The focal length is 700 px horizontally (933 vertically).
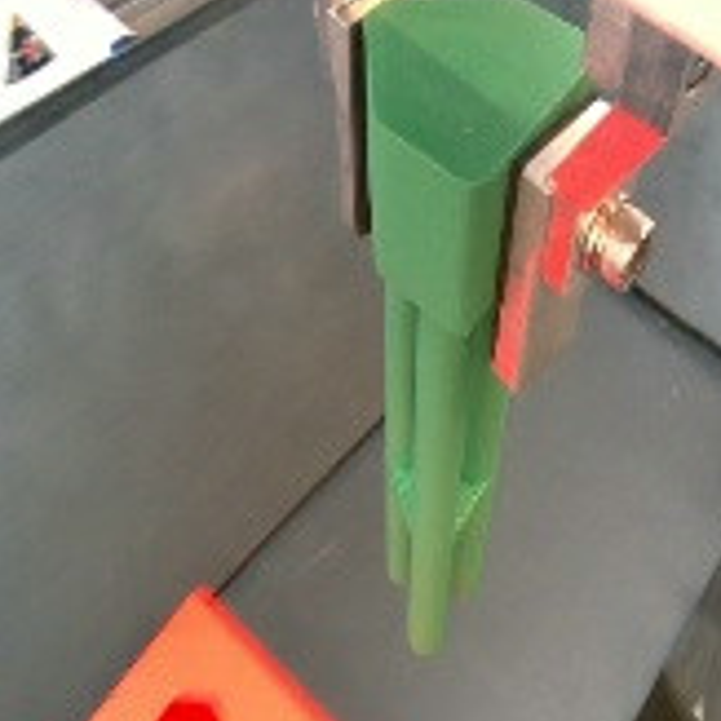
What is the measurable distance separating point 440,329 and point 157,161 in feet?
0.967

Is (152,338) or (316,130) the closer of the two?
(152,338)

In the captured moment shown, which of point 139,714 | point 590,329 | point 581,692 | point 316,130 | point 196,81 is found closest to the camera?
point 139,714

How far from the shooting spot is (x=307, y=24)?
0.444 meters

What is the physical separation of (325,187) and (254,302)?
74 millimetres

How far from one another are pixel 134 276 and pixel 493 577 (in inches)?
9.48

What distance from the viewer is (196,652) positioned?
340 millimetres

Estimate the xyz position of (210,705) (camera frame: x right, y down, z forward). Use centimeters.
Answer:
(-7.2, 12.4, 33.1)

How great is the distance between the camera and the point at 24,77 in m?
0.504

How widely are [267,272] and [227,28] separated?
109mm

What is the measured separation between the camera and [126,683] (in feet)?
1.097

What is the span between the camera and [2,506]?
13.91 inches

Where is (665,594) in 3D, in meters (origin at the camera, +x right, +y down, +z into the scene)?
(0.180, 0.104, 0.392)

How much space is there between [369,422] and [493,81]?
1.103 feet

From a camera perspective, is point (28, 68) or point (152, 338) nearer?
point (152, 338)

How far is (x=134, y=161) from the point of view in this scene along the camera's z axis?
39.0cm

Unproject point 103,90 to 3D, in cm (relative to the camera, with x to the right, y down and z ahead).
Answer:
(-13.7, -10.8, 38.6)

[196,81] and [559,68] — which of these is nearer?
[559,68]

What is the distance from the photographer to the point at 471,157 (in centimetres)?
11.9

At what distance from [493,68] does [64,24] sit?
1.572 feet

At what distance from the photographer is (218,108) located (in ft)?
1.359

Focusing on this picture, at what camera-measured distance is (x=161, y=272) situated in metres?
0.395

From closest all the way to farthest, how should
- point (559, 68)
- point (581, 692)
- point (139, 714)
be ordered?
point (559, 68) → point (139, 714) → point (581, 692)
